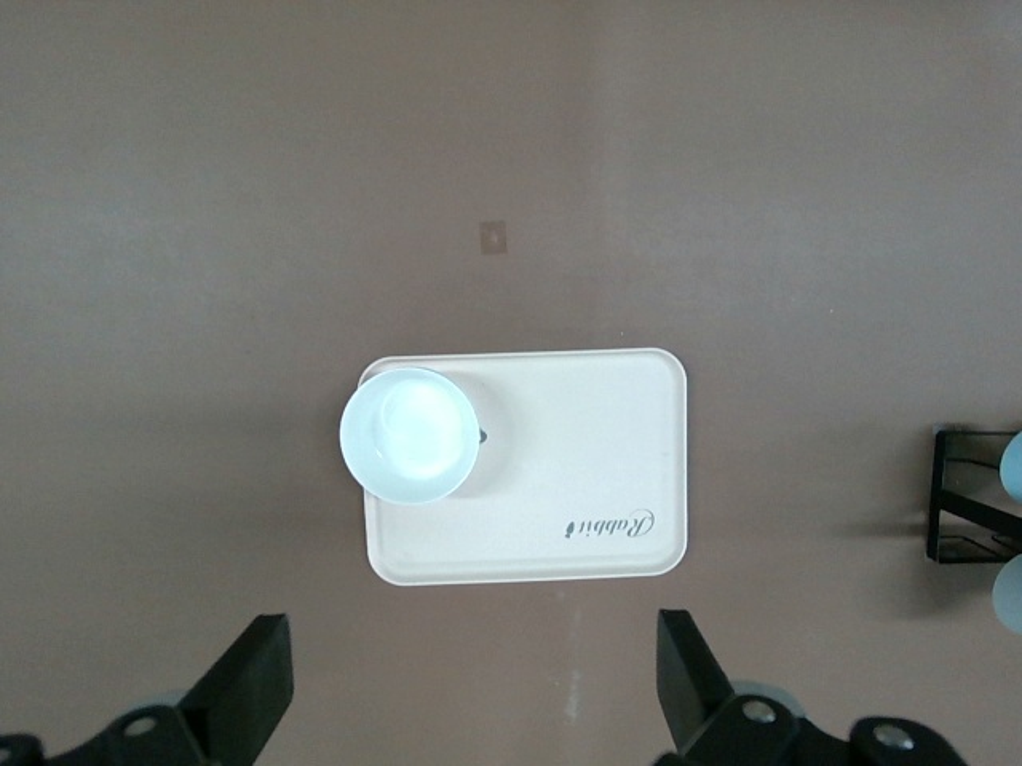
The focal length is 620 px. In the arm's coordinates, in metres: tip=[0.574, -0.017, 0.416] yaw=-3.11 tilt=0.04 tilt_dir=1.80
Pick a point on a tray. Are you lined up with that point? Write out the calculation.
Tray: at (609, 461)
Where the gripper would land: (502, 400)
Gap right in the image ≈ 0.101 m
Gap up in the image ≈ -0.061 m
Image right, in the arm's axes = (cos(yaw), sin(yaw)) = (cos(-3.11), sin(-3.11)) = (-1.000, -0.032)
Image up, in the arm's axes = (-sin(yaw), cos(yaw)) = (0.032, -1.000)
Move = gap right × image right + gap up × image up = 0.101 × (-1.000, -0.032) + (-0.061) × (0.032, -1.000) = (-0.103, 0.058) m
Target = tip + move = (0.574, -0.017) + (-0.103, 0.058) = (0.471, 0.041) m
Length of the move = √((-0.103)² + 0.058²) = 0.118 m
Lined up (within 0.02 m)? 0.118 ≥ 0.02, so no
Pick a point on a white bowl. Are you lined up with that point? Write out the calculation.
White bowl: at (409, 436)
Where the gripper would land: (502, 400)
Gap right in the image ≈ -0.086 m
Gap up in the image ≈ -0.029 m
Image right, in the arm's axes = (cos(yaw), sin(yaw)) = (cos(-3.11), sin(-3.11)) = (-1.000, -0.032)
Image up, in the arm's axes = (-sin(yaw), cos(yaw)) = (0.032, -1.000)
Move = gap right × image right + gap up × image up = -0.086 × (-1.000, -0.032) + (-0.029) × (0.032, -1.000) = (0.085, 0.032) m
Target = tip + move = (0.574, -0.017) + (0.085, 0.032) = (0.659, 0.015) m
Length of the move = √(0.085² + 0.032²) = 0.091 m
Lined up (within 0.02 m)? 0.091 ≥ 0.02, so no
